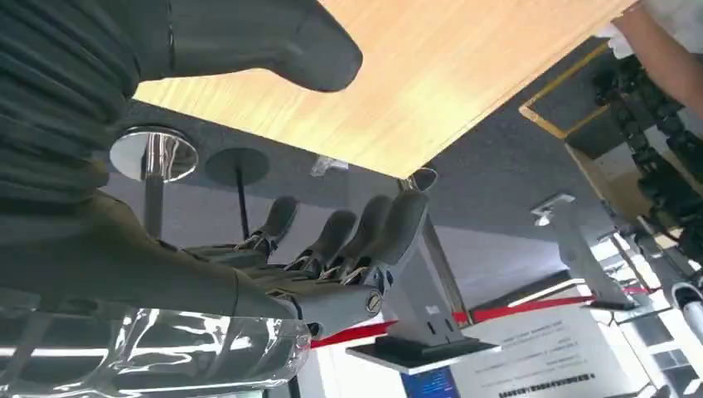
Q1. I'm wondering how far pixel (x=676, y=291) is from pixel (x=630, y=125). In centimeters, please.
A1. 78.5 centimeters.

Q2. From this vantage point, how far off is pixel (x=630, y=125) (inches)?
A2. 67.7 inches.

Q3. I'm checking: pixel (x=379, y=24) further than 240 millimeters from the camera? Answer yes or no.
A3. Yes.

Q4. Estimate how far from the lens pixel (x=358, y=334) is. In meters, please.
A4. 1.408 meters.

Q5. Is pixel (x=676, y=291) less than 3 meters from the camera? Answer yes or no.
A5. Yes.

